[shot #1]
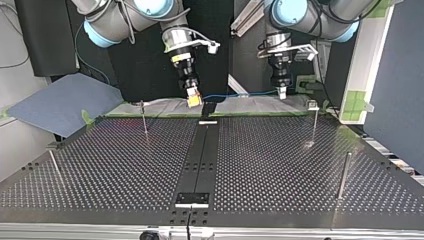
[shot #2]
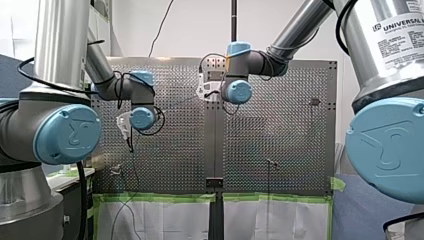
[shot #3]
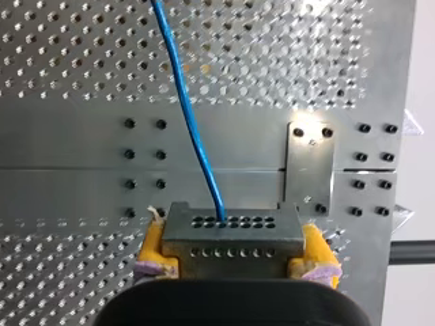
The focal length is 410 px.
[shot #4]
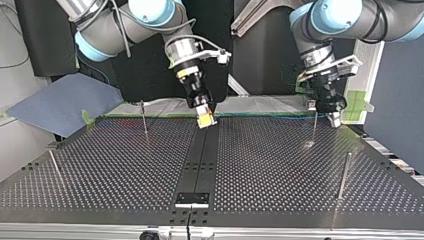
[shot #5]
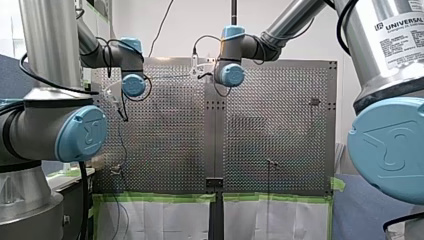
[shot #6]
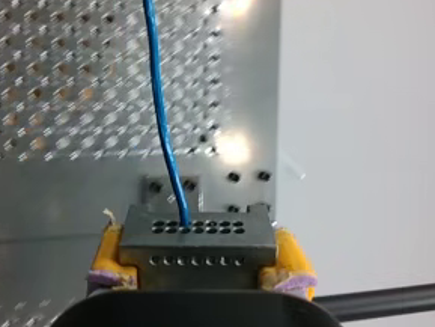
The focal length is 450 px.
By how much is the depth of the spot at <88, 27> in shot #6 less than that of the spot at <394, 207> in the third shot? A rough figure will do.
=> 11 cm
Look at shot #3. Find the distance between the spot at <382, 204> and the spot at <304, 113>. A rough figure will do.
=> 13 cm
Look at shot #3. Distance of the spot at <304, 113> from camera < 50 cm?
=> yep
